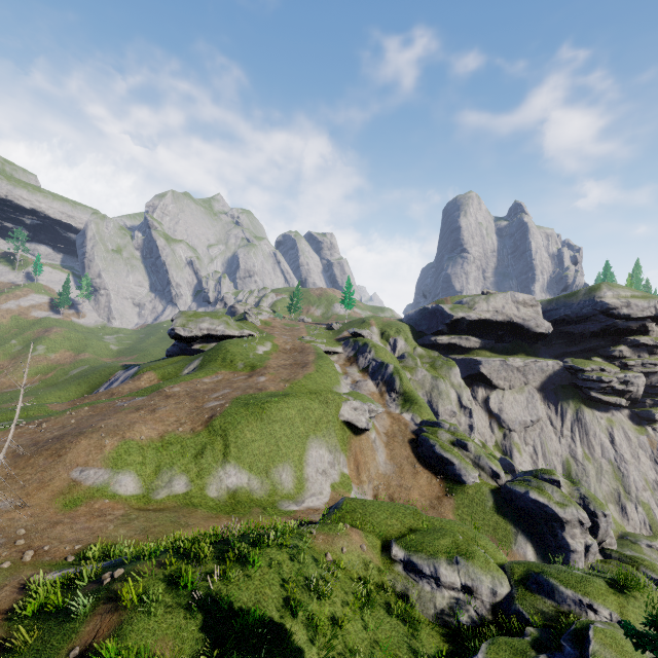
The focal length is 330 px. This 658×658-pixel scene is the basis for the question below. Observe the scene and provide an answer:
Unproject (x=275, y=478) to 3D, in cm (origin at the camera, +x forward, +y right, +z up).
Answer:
(2452, -402, -1115)

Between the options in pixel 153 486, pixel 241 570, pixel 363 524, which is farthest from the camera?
pixel 153 486

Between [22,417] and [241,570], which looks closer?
[241,570]

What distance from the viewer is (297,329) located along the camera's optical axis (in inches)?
2564

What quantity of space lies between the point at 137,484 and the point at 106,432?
15.5ft

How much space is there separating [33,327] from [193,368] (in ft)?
201

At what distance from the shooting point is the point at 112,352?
255 ft

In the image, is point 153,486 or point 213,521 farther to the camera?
point 153,486

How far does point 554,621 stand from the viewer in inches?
514

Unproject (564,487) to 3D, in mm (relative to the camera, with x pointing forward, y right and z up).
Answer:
(26516, 19017, -12802)

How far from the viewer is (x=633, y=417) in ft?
198

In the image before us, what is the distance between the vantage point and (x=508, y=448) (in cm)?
5497

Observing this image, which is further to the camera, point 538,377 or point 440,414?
point 538,377

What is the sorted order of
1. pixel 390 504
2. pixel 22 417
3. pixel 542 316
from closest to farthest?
1. pixel 390 504
2. pixel 22 417
3. pixel 542 316

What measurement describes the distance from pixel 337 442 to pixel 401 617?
16096mm

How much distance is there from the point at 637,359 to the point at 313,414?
65183 millimetres

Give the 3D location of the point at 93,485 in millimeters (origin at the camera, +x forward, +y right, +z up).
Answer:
(19688, -14120, -9382)

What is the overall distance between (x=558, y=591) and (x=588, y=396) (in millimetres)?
59036

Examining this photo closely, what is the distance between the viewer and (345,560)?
1483cm

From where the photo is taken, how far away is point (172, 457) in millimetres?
23203

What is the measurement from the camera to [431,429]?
34531 mm

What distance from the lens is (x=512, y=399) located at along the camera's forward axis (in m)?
59.3

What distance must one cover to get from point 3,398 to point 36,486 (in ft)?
156
